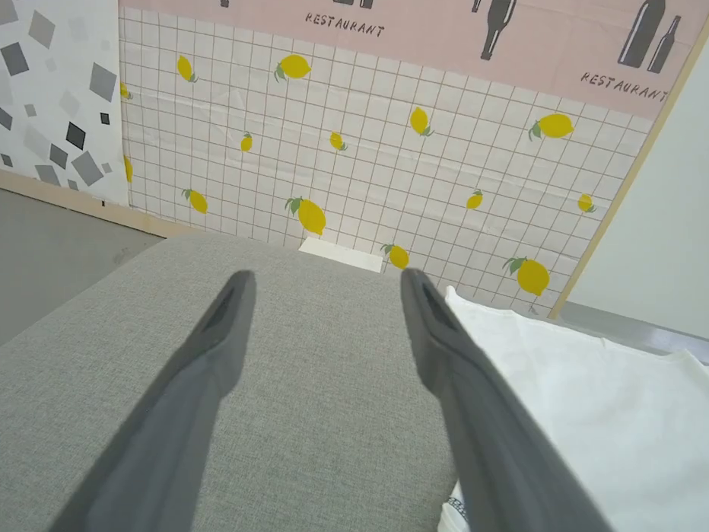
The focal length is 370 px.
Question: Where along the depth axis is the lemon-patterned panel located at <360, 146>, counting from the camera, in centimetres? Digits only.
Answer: 92.1

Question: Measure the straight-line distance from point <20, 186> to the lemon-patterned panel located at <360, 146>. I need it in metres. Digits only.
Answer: 1.153

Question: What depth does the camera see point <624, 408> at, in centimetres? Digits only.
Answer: 37.5

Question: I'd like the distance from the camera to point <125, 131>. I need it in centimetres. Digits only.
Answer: 98.1

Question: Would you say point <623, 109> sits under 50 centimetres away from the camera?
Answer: No.

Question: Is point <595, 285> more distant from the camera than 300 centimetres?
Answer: No.

